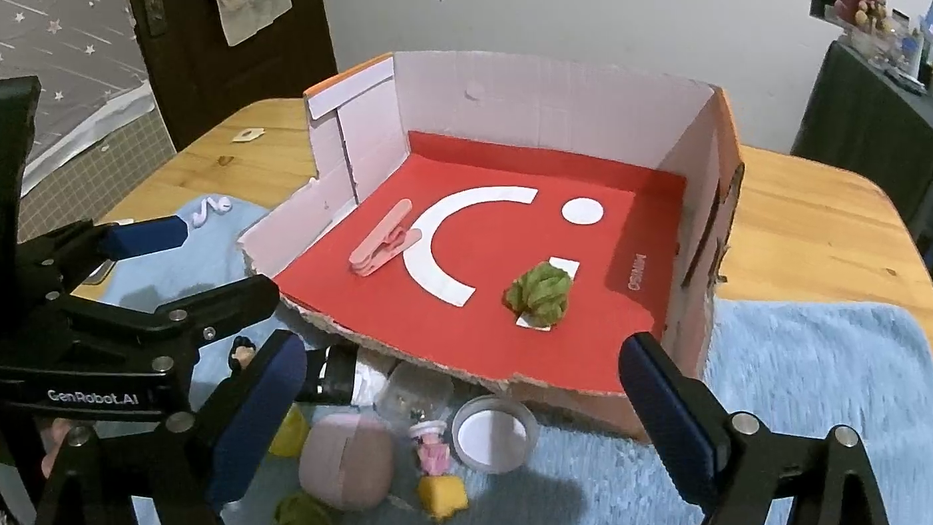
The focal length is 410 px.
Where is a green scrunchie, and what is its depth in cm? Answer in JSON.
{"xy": [540, 296], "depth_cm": 22.6}
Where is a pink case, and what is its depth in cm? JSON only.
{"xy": [347, 466], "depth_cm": 16.0}
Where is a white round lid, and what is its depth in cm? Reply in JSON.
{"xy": [493, 433], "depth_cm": 18.6}
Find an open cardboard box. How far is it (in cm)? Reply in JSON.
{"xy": [530, 96], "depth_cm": 31.9}
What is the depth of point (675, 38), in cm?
103.1
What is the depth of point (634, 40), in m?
1.100
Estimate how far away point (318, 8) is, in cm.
142.7
